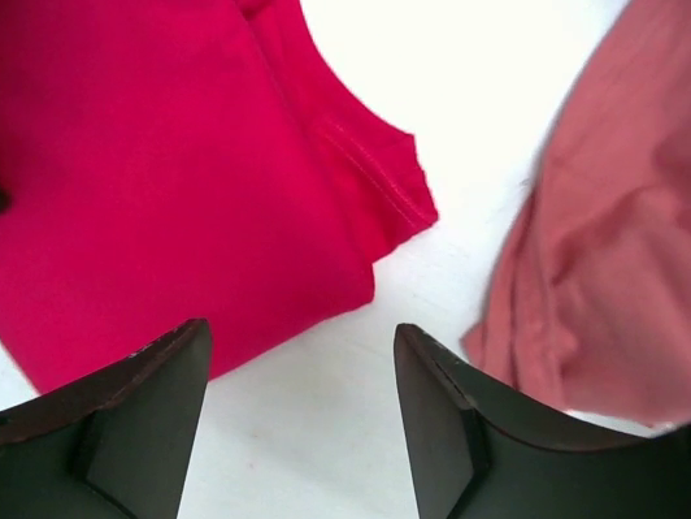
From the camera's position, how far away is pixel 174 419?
0.366 feet

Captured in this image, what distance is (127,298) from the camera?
29.9cm

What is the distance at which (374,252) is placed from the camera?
29.8 cm

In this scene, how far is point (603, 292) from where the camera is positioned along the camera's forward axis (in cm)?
26.7

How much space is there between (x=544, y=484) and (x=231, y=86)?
10.41 inches

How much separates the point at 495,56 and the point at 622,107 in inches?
2.99

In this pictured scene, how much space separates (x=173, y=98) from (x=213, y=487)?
242 millimetres

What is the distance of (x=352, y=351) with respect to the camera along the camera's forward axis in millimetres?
308

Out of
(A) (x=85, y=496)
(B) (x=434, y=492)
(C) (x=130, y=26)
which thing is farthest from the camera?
(C) (x=130, y=26)

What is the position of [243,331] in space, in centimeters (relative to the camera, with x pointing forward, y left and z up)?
(30.3, 6.2, -4.3)

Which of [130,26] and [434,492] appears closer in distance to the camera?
[434,492]

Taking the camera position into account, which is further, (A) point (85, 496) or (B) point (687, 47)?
(B) point (687, 47)

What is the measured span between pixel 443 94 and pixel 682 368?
17.8 centimetres

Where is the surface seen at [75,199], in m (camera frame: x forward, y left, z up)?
(0.287, 0.156, 0.034)

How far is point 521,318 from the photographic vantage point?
0.958ft

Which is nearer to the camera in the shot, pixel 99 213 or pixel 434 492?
pixel 434 492

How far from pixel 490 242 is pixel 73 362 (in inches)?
10.33

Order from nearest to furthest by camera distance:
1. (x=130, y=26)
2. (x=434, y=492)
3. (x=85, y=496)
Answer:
(x=85, y=496), (x=434, y=492), (x=130, y=26)

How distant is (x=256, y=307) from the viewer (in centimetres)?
30.1

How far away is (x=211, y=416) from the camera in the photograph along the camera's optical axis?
31.6cm

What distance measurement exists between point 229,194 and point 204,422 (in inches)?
5.72

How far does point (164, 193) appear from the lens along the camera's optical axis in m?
0.287

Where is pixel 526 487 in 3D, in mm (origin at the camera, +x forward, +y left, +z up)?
(56, -20, -25)
